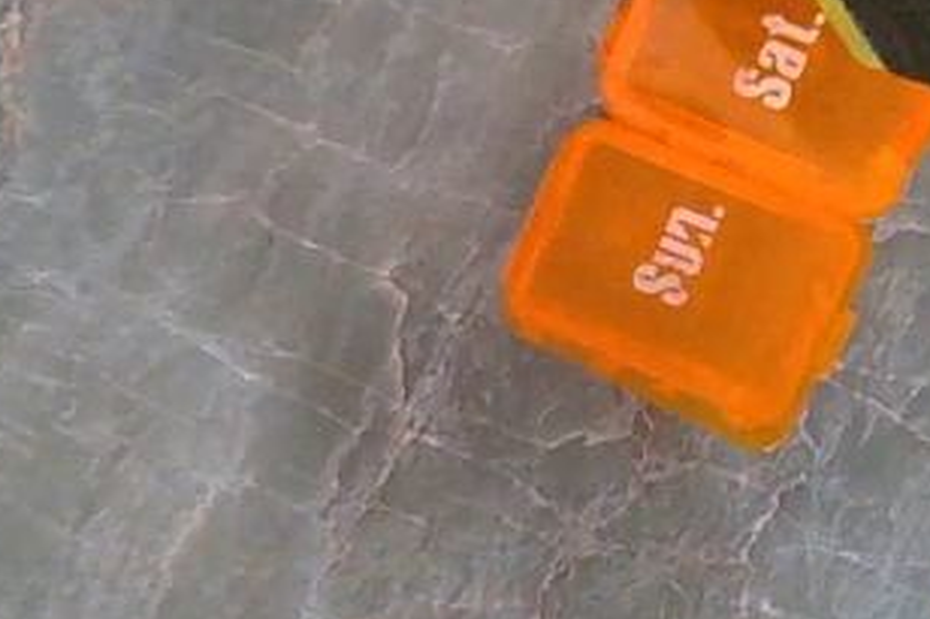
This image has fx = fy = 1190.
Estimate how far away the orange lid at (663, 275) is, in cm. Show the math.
True size ≈ 4.0 cm
Edges: (530, 219), (838, 349)
Size in the image = √((838 − 530)² + (349 − 219)²) = 334 px
Depth = focal length × true size / size in the image = 1190 × 4.0 / 334 = 14.3 cm
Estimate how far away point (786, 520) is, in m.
0.172
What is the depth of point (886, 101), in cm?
13.7
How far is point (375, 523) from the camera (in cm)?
17.8
